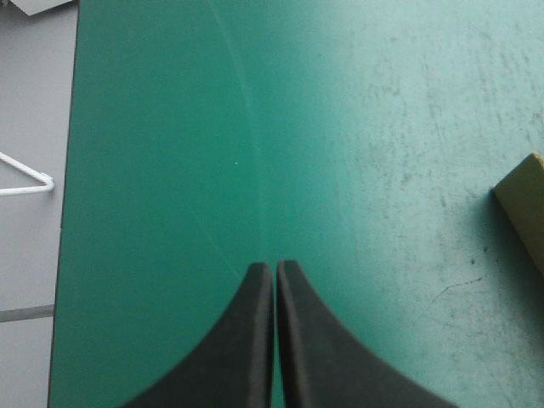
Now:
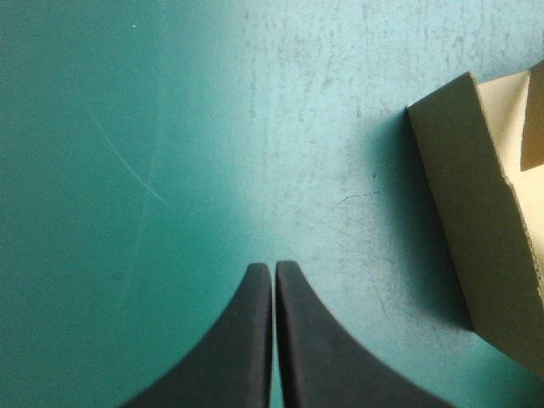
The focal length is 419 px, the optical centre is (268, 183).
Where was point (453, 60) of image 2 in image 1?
[535, 136]
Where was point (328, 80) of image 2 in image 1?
[406, 177]
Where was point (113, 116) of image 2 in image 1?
[226, 237]
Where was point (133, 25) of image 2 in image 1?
[236, 163]
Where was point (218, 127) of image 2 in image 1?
[312, 234]
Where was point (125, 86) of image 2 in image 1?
[233, 211]
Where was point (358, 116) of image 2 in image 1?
[443, 205]
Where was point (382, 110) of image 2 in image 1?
[467, 197]
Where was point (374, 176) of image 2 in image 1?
[472, 262]
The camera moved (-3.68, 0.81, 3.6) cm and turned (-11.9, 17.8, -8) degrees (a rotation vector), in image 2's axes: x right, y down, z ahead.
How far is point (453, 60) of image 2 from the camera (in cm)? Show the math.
Match in image 1: (535, 136)
Lens distortion: small
Without the rotation = (535, 136) rotated by (11.9, -17.8, 8) degrees = (393, 83)
Parallax in x = 393 − 453 = -60 px
Pixels from centre = 393 − 268 = 125 px
Depth = (focal length × move right − pixels from centre × move ahead) / parallax = (419 × (-3.68) − 125 × 3.6) / (-60) = (-1541.92 − 450) / (-60) = -1991.92 / (-60) = 33.2 cm
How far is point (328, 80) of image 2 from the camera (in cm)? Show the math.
Match in image 1: (406, 177)
Lens distortion: small
Without the rotation = (406, 177) rotated by (11.9, -17.8, 8) degrees = (278, 101)
Parallax in x = 278 − 328 = -50 px
Pixels from centre = 278 − 268 = 10 px
Depth = (focal length × move right − pixels from centre × move ahead) / parallax = (419 × (-3.68) − 10 × 3.6) / (-50) = (-1541.92 − 36) / (-50) = -1577.92 / (-50) = 31.6 cm
